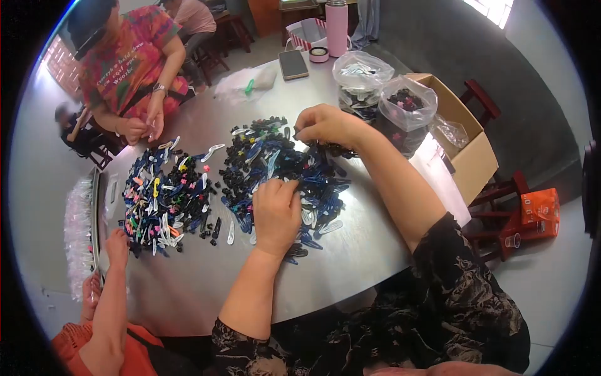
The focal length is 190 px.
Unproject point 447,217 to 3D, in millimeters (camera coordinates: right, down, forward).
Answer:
(241, 46, 258)

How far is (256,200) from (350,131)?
19.6cm

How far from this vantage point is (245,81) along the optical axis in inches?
19.05

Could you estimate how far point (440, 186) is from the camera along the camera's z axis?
34.9 cm

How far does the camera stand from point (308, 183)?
37.5 cm

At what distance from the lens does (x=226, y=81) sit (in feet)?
1.634

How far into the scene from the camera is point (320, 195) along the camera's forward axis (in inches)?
14.32

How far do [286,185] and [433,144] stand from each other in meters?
0.373

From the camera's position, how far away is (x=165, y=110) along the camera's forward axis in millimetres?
503

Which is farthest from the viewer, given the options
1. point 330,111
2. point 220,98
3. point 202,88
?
point 202,88

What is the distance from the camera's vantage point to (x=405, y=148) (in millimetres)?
323

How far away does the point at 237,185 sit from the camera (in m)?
0.393

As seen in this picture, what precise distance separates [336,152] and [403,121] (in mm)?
159

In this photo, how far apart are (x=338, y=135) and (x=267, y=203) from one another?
0.156m

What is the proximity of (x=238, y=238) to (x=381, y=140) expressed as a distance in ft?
1.041

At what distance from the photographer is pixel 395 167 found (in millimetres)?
274

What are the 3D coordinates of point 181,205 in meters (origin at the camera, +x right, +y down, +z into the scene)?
(-0.287, 0.036, 0.381)

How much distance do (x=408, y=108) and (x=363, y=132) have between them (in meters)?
0.104

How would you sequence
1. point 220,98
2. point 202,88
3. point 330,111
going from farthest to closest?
point 202,88
point 220,98
point 330,111

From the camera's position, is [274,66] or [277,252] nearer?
[277,252]

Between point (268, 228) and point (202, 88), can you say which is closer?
point (268, 228)

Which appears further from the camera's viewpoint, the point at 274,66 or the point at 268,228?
the point at 274,66

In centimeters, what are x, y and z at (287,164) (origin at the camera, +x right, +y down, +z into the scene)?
(-3.7, -5.1, 38.9)
